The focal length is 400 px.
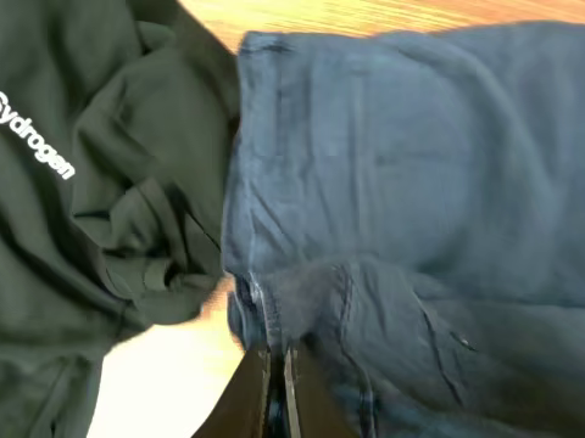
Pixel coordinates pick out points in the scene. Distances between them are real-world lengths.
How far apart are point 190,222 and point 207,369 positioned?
0.388 ft

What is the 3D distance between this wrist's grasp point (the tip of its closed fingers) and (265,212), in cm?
21.4

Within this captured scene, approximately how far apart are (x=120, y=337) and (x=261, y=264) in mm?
117

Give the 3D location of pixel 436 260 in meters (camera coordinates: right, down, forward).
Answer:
(0.115, 0.034, 0.318)

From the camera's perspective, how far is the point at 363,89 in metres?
0.32

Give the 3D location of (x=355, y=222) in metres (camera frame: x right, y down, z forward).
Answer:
(0.049, 0.002, 0.316)

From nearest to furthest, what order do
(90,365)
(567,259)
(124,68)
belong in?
(124,68)
(90,365)
(567,259)

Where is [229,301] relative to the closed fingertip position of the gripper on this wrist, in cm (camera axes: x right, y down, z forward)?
(-4.7, 3.1, 21.8)

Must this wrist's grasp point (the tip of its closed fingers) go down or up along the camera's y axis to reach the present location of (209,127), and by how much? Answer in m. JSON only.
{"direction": "up", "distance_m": 0.099}

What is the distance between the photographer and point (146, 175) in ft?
0.91

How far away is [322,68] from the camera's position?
12.41 inches

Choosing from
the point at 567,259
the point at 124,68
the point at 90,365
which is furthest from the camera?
the point at 567,259

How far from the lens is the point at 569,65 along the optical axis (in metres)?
0.33

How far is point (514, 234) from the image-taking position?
32.0cm

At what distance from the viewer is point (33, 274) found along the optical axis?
0.25 meters

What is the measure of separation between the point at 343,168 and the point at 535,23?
0.678 ft

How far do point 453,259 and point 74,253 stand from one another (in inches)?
11.07

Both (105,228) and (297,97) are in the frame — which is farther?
(297,97)

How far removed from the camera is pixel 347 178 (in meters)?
0.32

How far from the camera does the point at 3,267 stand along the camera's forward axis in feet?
0.80

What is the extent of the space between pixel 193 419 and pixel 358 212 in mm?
210

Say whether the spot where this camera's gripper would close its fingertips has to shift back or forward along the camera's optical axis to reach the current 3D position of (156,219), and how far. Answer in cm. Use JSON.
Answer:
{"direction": "forward", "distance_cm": 17.5}

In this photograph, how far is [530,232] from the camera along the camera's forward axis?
320mm

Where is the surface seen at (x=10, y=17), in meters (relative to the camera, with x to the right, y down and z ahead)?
(-0.161, -0.115, 0.219)

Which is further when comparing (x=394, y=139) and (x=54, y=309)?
(x=394, y=139)

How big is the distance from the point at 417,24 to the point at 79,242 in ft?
1.04
